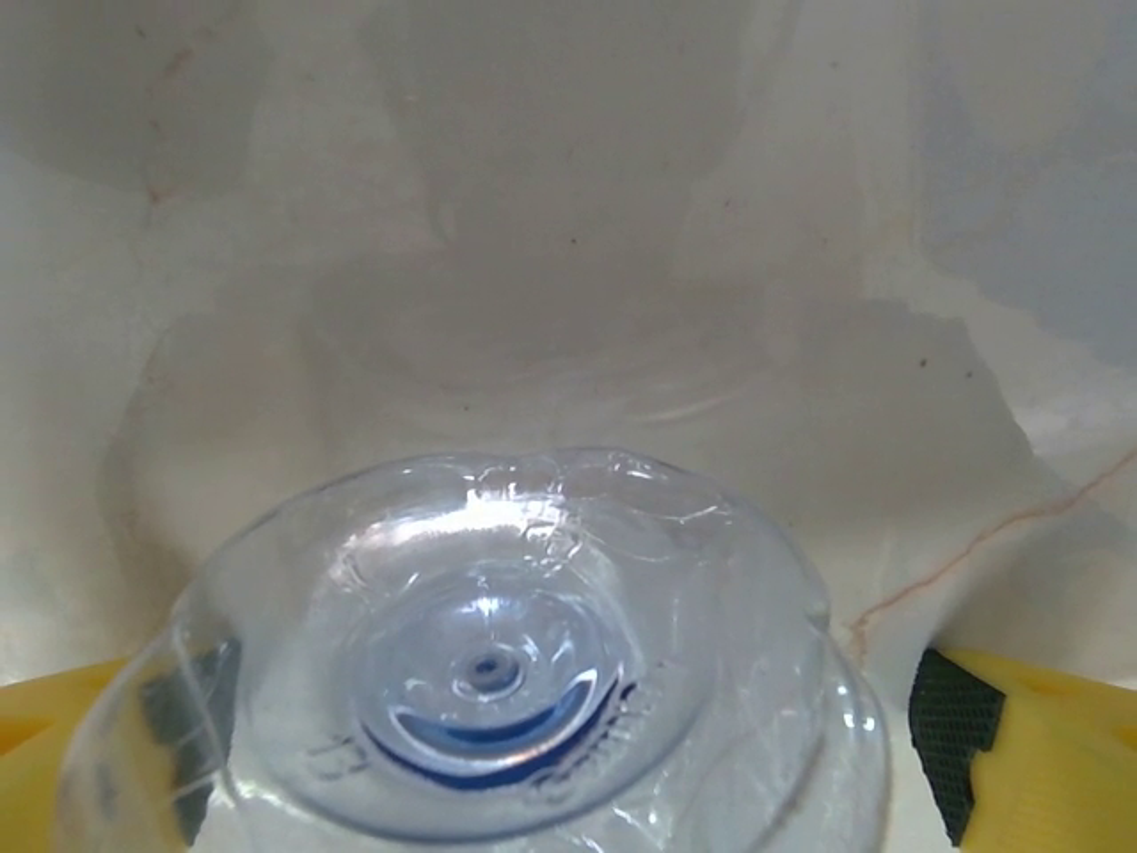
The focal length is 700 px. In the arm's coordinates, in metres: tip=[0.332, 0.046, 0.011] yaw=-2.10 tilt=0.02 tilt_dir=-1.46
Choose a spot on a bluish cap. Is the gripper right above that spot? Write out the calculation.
Bluish cap: at (482, 768)
Where the gripper would land: (574, 675)
Error right in the image ≈ -0.011 m
Error up in the image ≈ 0.001 m
Image right, in the arm's axes = (cos(yaw), sin(yaw)) = (cos(-2.10), sin(-2.10)) = (-0.505, -0.863)
Image up, in the arm's axes = (-sin(yaw), cos(yaw)) = (0.863, -0.505)
Move = error right * image right + error up * image up = -0.011 * (-0.505, -0.863) + 0.001 * (0.863, -0.505) = (0.006, 0.009) m
Target = tip + move = (0.332, 0.046) + (0.006, 0.009) = (0.338, 0.055) m
Length of the move = sqrt(0.006^2 + 0.009^2) = 0.011 m
Lined up (within 0.02 m)? 0.011 < 0.02, so yes
